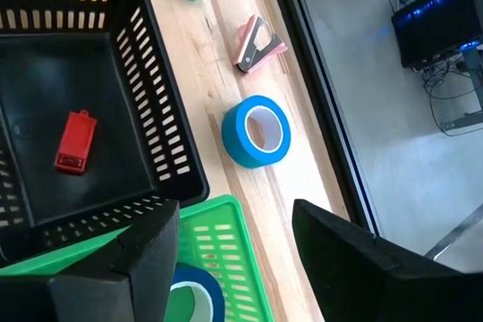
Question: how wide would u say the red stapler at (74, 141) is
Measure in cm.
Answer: ~2cm

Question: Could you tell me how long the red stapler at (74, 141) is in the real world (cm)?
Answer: ~4cm

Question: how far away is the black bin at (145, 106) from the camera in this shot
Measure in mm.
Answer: ~206mm

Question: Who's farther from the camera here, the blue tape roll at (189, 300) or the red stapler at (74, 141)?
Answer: the blue tape roll

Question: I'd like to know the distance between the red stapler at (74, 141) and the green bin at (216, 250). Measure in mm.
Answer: ~119mm

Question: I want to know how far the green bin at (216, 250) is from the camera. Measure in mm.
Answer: ~205mm

